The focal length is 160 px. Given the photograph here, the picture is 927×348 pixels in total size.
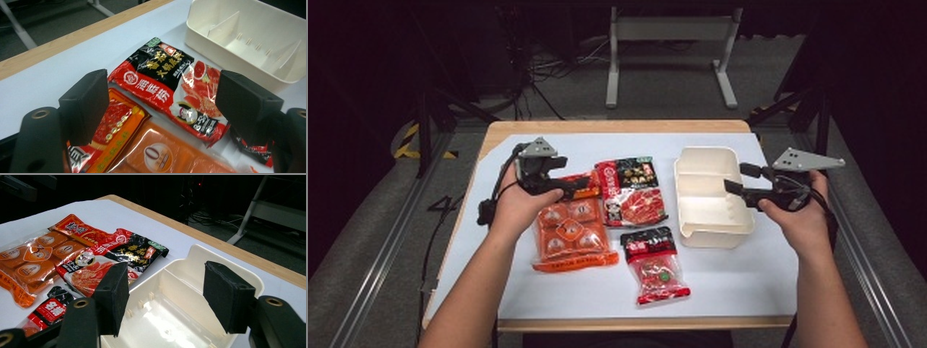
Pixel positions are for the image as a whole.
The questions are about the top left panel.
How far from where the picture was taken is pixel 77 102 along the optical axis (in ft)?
0.222

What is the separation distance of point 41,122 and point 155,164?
16.0 cm

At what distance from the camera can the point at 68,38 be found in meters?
0.373

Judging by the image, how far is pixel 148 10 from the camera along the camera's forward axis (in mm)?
474

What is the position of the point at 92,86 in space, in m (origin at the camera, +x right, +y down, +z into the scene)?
(-0.031, 0.000, 0.081)

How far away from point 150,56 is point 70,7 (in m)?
1.816

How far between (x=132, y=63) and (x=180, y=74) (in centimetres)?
8.8

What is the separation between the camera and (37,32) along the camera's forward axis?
136.6 cm

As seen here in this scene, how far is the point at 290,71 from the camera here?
0.987 ft

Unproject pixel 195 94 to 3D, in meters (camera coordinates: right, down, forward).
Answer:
(0.070, 0.014, 0.253)

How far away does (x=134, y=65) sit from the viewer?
278 mm

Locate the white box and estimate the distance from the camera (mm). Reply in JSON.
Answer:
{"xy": [253, 40], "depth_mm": 363}

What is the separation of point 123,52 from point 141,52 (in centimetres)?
5.9

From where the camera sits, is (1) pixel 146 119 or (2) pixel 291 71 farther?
(2) pixel 291 71

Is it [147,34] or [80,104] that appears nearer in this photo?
[80,104]

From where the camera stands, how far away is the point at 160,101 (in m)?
0.234

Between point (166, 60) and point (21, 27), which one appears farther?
point (21, 27)

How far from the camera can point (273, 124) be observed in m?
0.069
